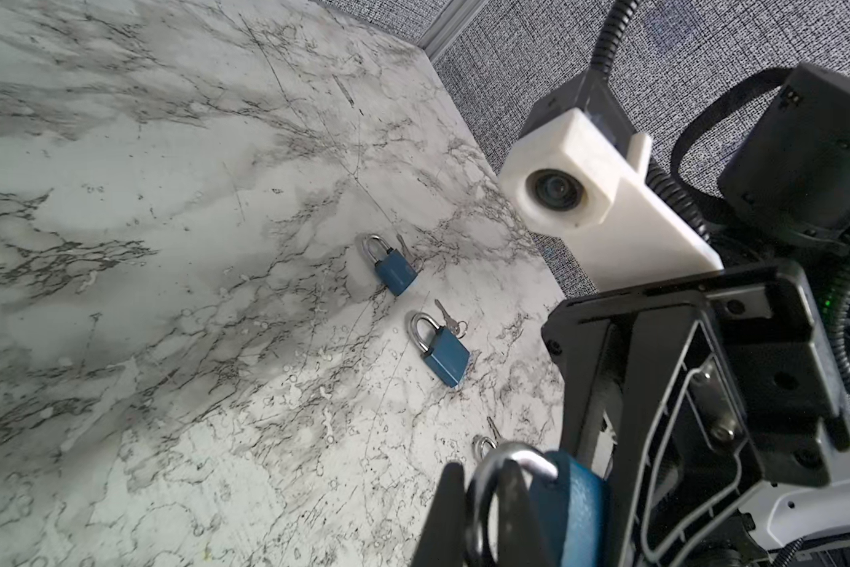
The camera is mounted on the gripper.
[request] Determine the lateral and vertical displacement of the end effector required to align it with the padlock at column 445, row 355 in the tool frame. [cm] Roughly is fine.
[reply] Go 3 centimetres left and 17 centimetres down.
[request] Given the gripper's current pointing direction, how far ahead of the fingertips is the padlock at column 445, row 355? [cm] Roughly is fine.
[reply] 25 centimetres.
